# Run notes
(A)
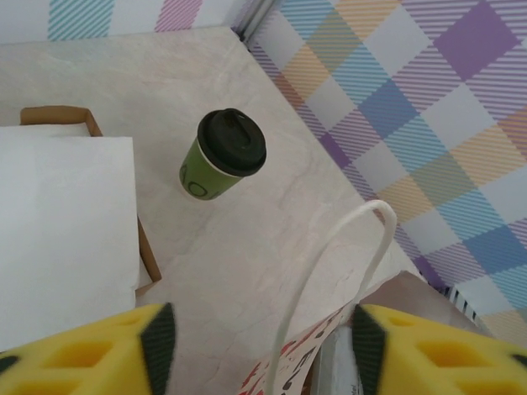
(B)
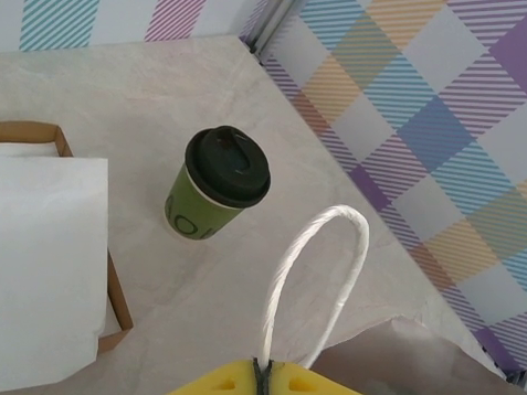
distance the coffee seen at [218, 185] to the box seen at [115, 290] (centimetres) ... 12.7
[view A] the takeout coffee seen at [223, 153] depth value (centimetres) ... 36.1
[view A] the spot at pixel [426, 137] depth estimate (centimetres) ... 63.6
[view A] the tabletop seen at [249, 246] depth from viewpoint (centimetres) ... 47.0
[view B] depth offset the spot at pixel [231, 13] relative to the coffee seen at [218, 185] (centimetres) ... 32.5
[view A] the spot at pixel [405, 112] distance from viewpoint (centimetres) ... 63.8
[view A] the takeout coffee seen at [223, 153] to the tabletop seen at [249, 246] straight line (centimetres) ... 16.1
